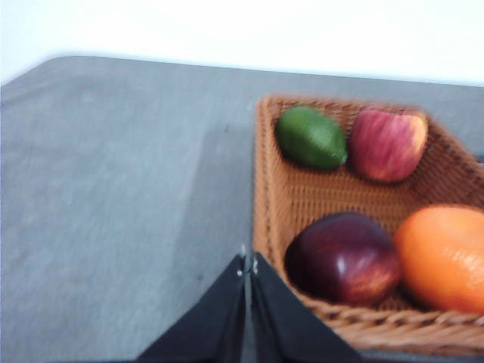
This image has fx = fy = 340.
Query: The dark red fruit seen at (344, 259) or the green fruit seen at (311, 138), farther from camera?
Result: The green fruit
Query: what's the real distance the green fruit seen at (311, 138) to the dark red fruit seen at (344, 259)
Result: About 6.8in
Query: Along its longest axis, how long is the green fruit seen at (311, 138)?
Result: About 3.2in
